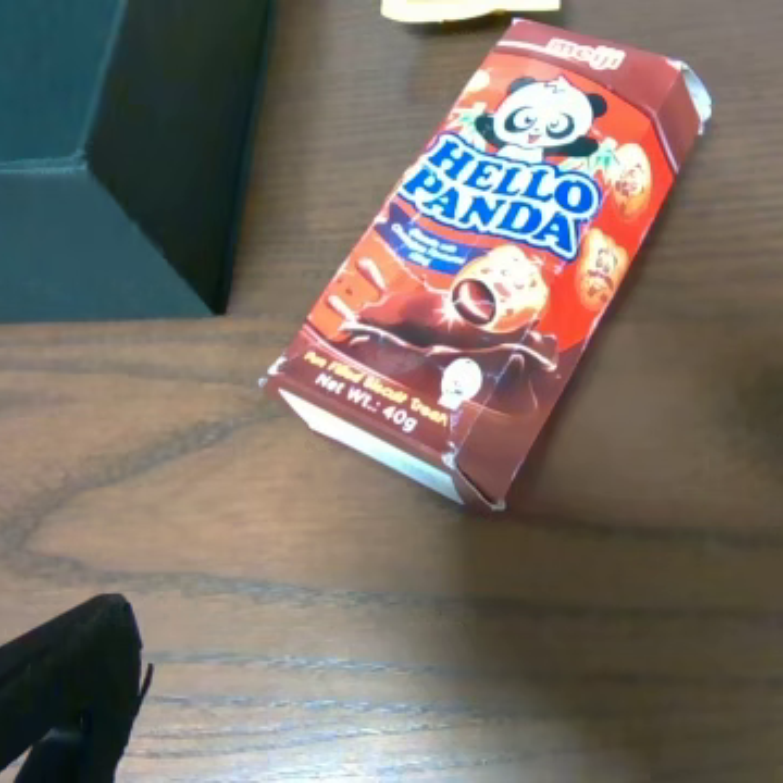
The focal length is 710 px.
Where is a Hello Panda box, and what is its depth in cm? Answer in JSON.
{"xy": [425, 366], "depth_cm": 17.8}
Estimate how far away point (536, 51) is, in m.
0.215
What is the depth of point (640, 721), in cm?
18.2
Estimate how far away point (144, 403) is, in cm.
22.7
